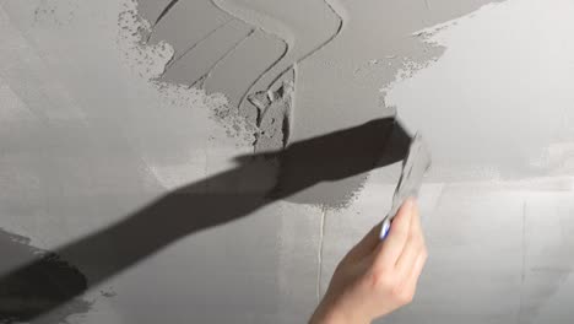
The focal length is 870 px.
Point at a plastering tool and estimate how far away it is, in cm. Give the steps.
Position in the image: (409, 178)
Edges: (383, 238), (423, 141)
Size in the image = sqrt((423 - 383)^2 + (238 - 141)^2) = 105 px
Actual size: about 11.5 cm
Depth = focal length * actual size / size in the image = 870 * 11.5 / 105 = 95.3 cm
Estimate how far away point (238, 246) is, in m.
1.12
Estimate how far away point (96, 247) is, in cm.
113.4
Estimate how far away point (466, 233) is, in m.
1.08
